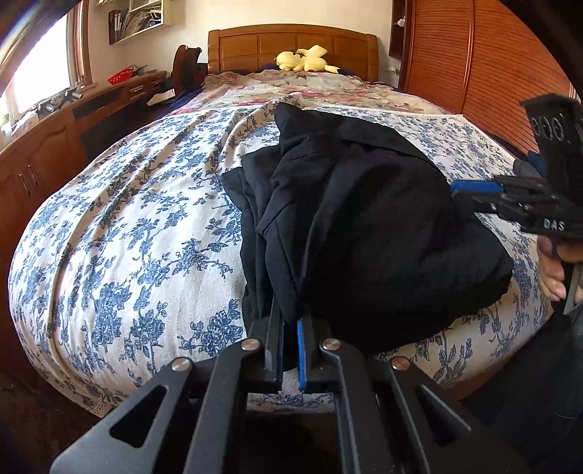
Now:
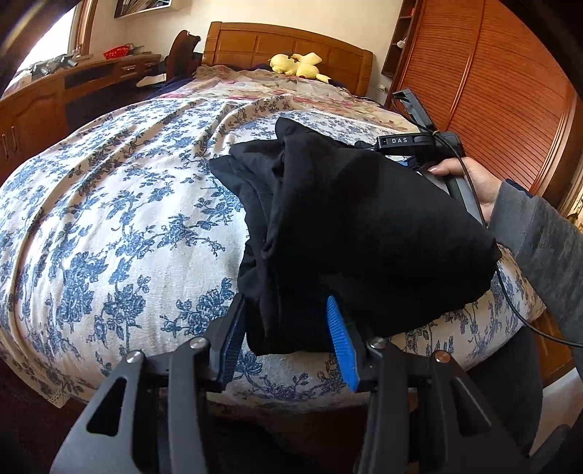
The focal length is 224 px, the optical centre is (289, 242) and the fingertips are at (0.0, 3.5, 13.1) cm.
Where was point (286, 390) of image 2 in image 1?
[294, 398]
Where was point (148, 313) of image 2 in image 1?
[167, 334]
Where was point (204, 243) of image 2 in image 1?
[214, 266]
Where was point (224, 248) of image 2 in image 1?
[232, 269]
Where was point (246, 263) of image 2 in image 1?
[251, 283]
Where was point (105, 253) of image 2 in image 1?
[128, 282]
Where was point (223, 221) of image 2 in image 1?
[233, 241]
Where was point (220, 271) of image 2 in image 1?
[228, 293]
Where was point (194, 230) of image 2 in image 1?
[205, 254]
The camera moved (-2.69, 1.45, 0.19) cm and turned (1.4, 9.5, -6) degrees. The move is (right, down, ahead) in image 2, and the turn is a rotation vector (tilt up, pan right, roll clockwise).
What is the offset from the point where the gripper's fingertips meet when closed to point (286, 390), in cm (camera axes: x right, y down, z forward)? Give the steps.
Same point in image 1: (294, 398)
Lens distortion: large, but it has little effect on this depth
Without the rotation = (294, 398) rotated by (-1.4, -9.5, 6) degrees = (239, 407)
Shift in x = 239 − 286 = -47 px
Pixels from centre = 239 − 289 = -50 px
Depth = (focal length × move right − pixels from centre × move ahead) / shift = (224 × (-2.69) − (-50) × 0.19) / (-47) = (-602.56 − (-9.5)) / (-47) = -593.06 / (-47) = 12.6 cm
Right of the camera ≈ -0.2 cm
Down from the camera ≈ 9.9 cm
Offset = (right, down, depth) − fingertips = (-0.2, 9.9, 12.6) − (0.0, 3.5, 13.1) = (-0.2, 6.4, -0.5) cm
Between the fingers? no
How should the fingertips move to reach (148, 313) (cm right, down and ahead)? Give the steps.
Same point in image 1: (167, 334)
Lens distortion: too large to triangulate
Depth ≈ 11.1 cm
Right of the camera ≈ -8.5 cm
Down from the camera ≈ 4.3 cm
Offset = (right, down, depth) − fingertips = (-8.5, 4.3, 11.1) − (0.0, 3.5, 13.1) = (-8.5, 0.8, -2.0) cm
Between the fingers? no
